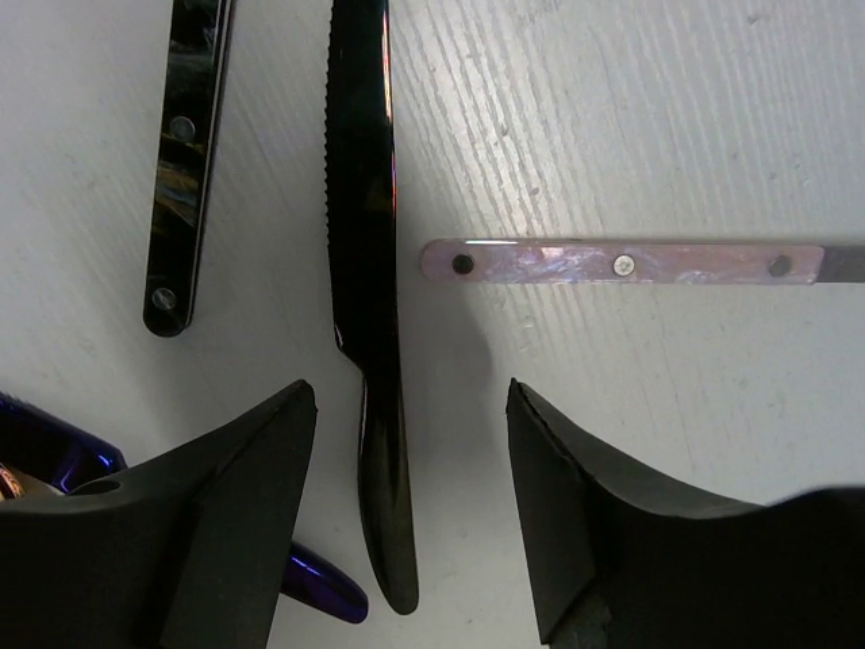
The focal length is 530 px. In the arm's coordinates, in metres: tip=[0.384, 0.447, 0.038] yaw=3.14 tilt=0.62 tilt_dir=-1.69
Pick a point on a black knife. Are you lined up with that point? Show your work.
Black knife: at (365, 271)
Going straight down, the gripper lands at: (408, 370)
Error right in the picture ≈ -0.012 m
Error up in the picture ≈ 0.032 m
Picture right, in the arm's axes = (cos(yaw), sin(yaw)) = (cos(3.14), sin(3.14)) = (-1.000, 0.002)
Picture up, in the arm's axes = (-sin(yaw), cos(yaw)) = (-0.002, -1.000)
Move = error right × picture right + error up × picture up = -0.012 × (-1.000, 0.002) + 0.032 × (-0.002, -1.000) = (0.012, -0.032) m
Target = tip + move = (0.384, 0.447) + (0.012, -0.032) = (0.396, 0.415) m
Length of the move = √(0.012² + (-0.032)²) = 0.034 m
Lined up (within 0.02 m)? 0.034 ≥ 0.02, so no
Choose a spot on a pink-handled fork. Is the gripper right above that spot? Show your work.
Pink-handled fork: at (622, 262)
Going straight down, the gripper lands at: (408, 370)
Error right in the picture ≈ 0.061 m
Error up in the picture ≈ 0.035 m
Picture right, in the arm's axes = (cos(yaw), sin(yaw)) = (cos(3.14), sin(3.14)) = (-1.000, 0.002)
Picture up, in the arm's axes = (-sin(yaw), cos(yaw)) = (-0.002, -1.000)
Move = error right × picture right + error up × picture up = 0.061 × (-1.000, 0.002) + 0.035 × (-0.002, -1.000) = (-0.061, -0.035) m
Target = tip + move = (0.384, 0.447) + (-0.061, -0.035) = (0.323, 0.412) m
Length of the move = √((-0.061)² + (-0.035)²) = 0.070 m
Lined up (within 0.02 m)? 0.070 ≥ 0.02, so no
